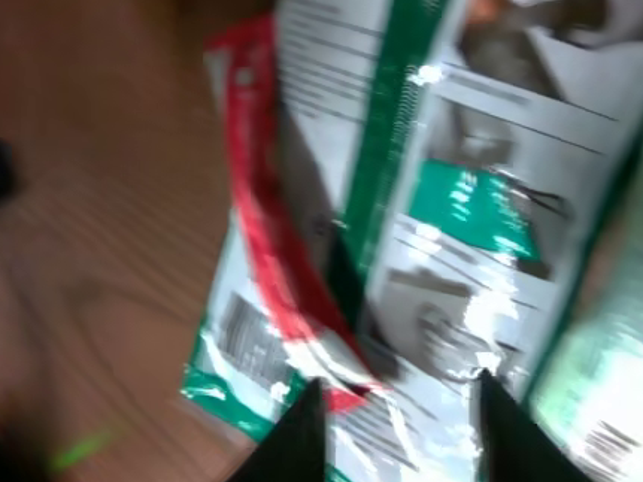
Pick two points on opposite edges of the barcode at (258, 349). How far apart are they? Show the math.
Physical span: about 3.9 cm
Edge pixels: (223, 314), (287, 378)
Apparent span = sqrt((287 - 223)^2 + (378 - 314)^2) = 91 px
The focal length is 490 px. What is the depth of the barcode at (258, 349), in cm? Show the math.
Distance = focal length * physical span / apparent span = 490 * 3.9 / 91 = 21.0 cm
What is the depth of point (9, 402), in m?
0.333
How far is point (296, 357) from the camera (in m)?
0.177
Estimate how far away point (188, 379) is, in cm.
22.0
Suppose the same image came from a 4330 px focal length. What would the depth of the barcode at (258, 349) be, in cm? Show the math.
Distance = focal length * physical span / apparent span = 4330 * 3.9 / 91 = 185.6 cm
